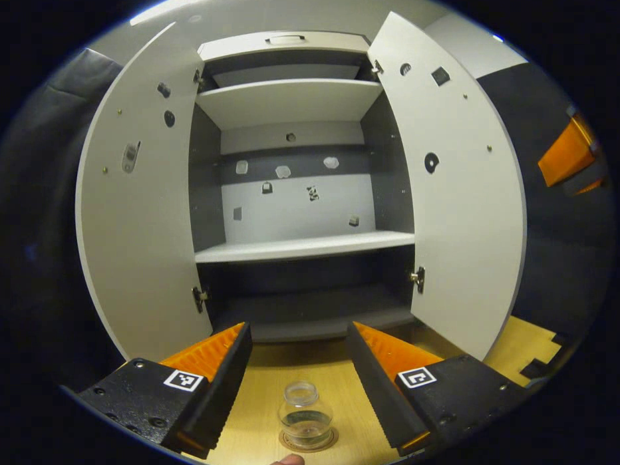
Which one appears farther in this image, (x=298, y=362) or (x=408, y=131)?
(x=298, y=362)

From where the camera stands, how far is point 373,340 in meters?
0.12

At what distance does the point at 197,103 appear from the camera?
0.40 metres

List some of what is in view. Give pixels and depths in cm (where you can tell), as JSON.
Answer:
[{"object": "tall grey-and-white cabinet", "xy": [297, 247], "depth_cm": 39.3}, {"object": "pale yellow wooden tabletop", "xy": [271, 390], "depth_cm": 34.6}, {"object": "small clear glass bottle", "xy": [305, 416]}]

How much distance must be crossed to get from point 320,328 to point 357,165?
568 mm

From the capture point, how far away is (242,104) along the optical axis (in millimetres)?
474

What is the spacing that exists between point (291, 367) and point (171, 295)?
0.36 metres

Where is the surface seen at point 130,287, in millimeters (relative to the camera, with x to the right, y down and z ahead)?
(-217, 76, 183)

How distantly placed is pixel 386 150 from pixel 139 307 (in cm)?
64.9

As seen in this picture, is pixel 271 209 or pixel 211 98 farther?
pixel 271 209

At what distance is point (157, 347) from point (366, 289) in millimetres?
559

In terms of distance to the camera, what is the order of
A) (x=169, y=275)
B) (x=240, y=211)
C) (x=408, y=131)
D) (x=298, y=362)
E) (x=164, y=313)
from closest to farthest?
(x=164, y=313), (x=169, y=275), (x=408, y=131), (x=298, y=362), (x=240, y=211)

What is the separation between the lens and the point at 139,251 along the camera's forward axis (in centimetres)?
21.3

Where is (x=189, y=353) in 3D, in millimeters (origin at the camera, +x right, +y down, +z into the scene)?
(-65, 76, 85)

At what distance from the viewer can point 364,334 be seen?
0.13 m

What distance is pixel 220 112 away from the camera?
1.615 ft

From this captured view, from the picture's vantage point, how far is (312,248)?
37.4 cm

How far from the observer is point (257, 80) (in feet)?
1.76
